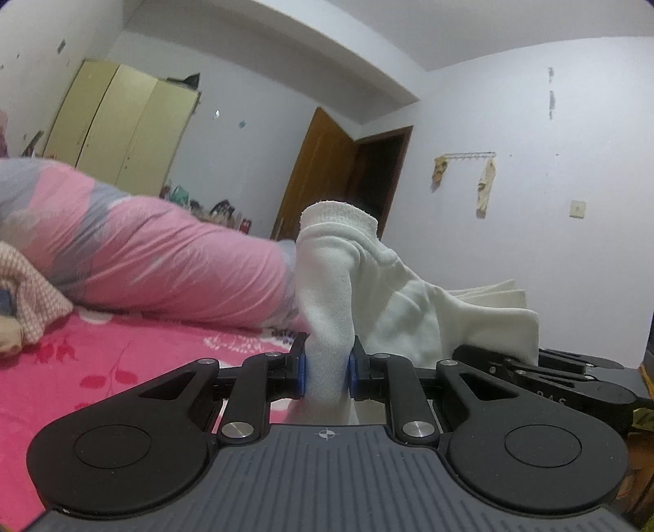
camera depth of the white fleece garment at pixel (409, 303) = 0.18 metres
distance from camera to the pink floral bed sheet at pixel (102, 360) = 0.44 metres
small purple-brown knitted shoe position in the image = can't see any small purple-brown knitted shoe
